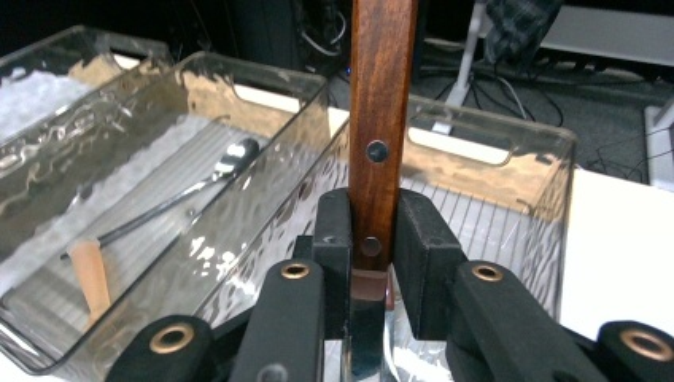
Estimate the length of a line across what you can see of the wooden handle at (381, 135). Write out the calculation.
Real span ≈ 1.3 cm
Edge pixels: (350, 134), (402, 137)
Span in pixels = √((402 - 350)² + (137 - 134)²) = 52 px
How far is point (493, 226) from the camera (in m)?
0.278
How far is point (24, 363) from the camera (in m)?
0.153
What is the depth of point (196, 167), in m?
0.343
